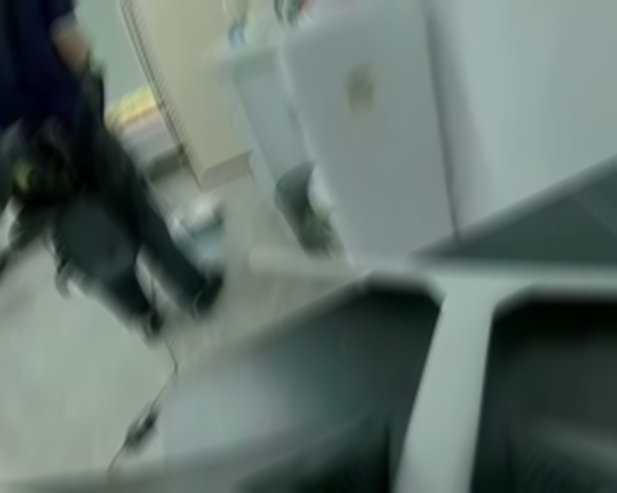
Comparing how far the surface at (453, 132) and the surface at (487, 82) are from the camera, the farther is the surface at (453, 132).
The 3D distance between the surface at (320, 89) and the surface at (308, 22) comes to 13.3 centimeters.
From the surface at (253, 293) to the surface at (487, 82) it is 130.0 centimeters.
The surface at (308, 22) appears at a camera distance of 63.6 centimeters.
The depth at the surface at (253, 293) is 160.4 centimeters.
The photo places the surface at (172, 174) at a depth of 318.8 centimeters.
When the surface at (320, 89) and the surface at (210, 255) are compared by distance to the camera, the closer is the surface at (320, 89).
